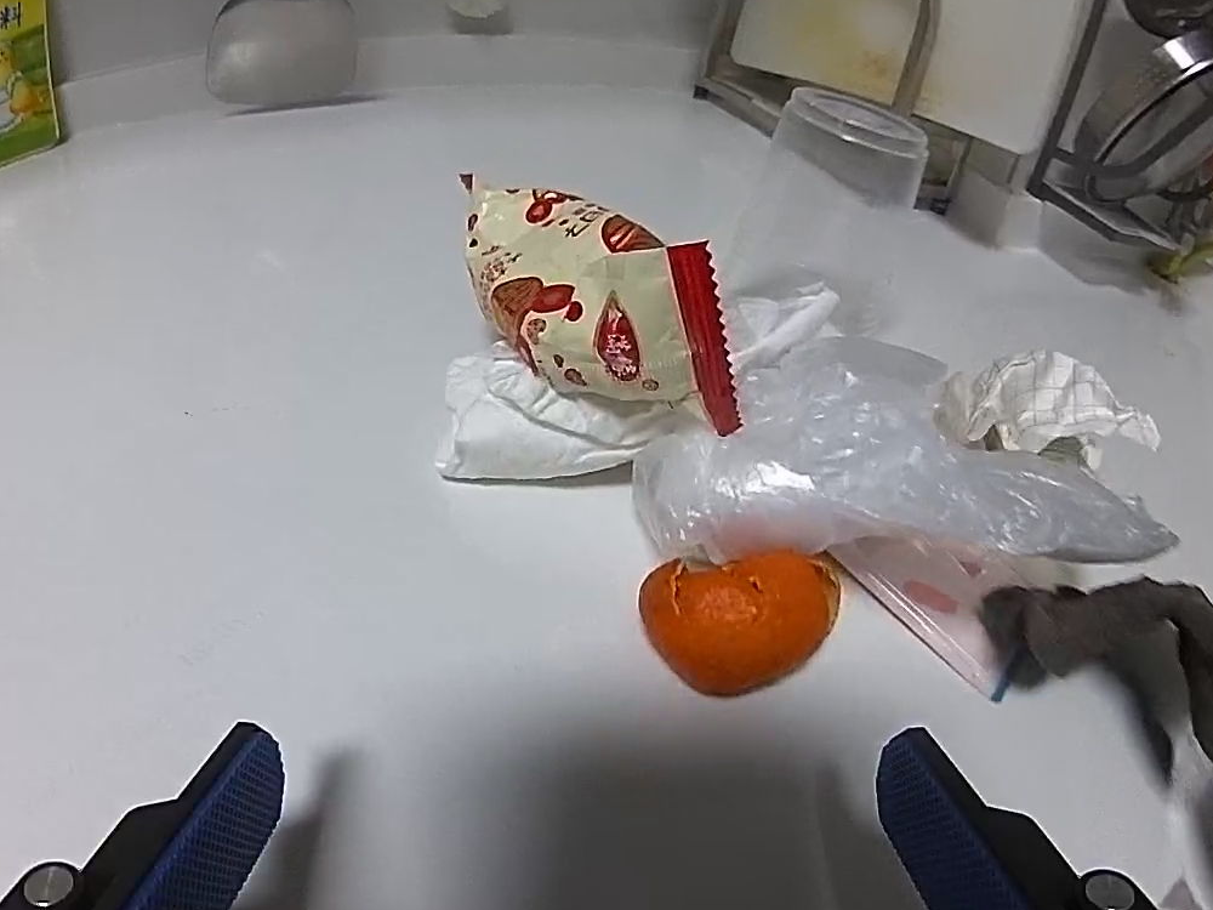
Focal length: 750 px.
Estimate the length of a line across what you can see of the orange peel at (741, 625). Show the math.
Actual size: about 2.9 cm
Opposite edges: (735, 559), (749, 693)
Size in pixels = sqrt((749 - 735)^2 + (693 - 559)^2) = 135 px
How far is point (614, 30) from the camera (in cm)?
48.3
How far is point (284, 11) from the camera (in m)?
0.33
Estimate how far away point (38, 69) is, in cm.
30.9
